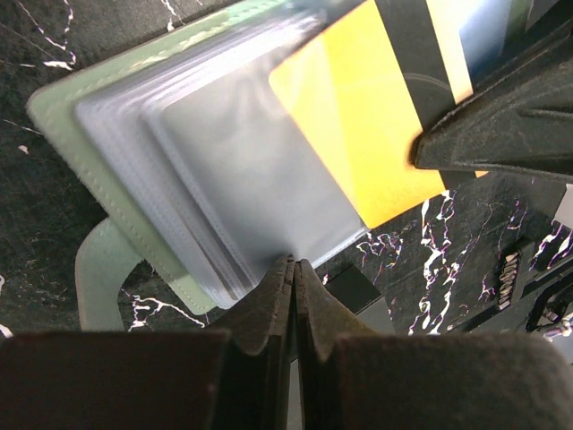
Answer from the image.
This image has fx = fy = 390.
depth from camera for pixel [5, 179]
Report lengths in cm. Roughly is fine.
11 cm
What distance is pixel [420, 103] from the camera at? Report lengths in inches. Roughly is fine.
5 in
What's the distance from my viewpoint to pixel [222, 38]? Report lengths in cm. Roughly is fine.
11 cm
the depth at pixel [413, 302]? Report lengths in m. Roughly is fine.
0.26 m
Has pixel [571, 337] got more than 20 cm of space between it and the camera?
Yes
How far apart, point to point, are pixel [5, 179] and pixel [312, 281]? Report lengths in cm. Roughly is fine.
9 cm
